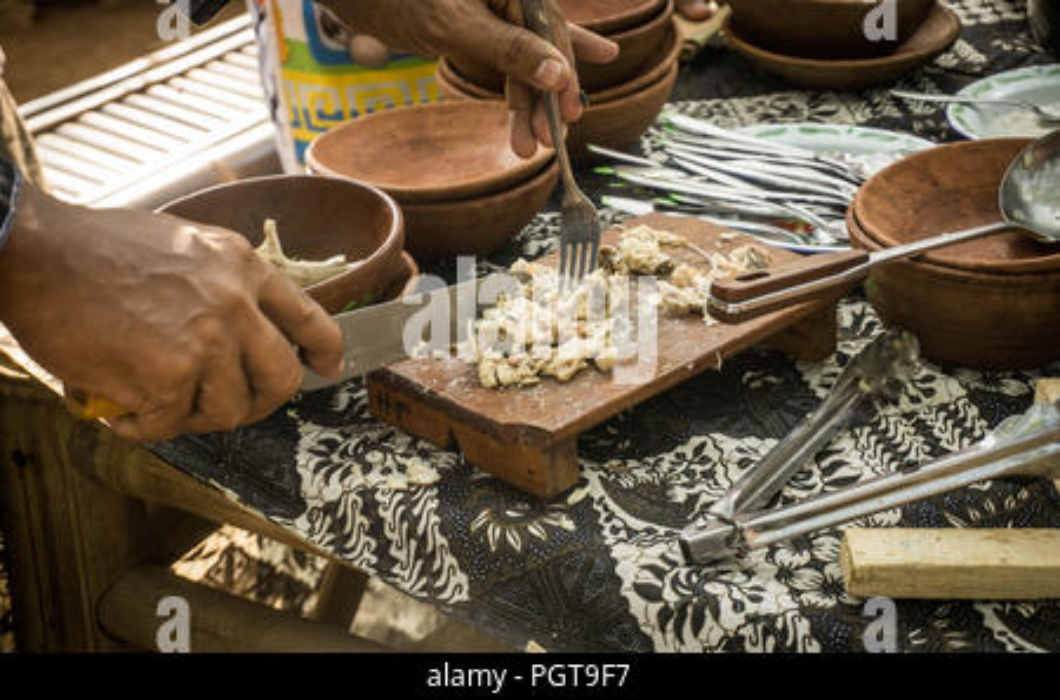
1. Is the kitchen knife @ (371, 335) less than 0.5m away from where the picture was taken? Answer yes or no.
No
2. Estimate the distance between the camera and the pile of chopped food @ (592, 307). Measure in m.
About 1.099m
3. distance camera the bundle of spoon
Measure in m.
About 1.310m
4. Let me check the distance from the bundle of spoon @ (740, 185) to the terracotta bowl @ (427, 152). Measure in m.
About 0.250m
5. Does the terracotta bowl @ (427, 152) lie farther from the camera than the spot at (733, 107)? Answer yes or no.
No
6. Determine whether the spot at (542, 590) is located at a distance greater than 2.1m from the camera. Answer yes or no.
No
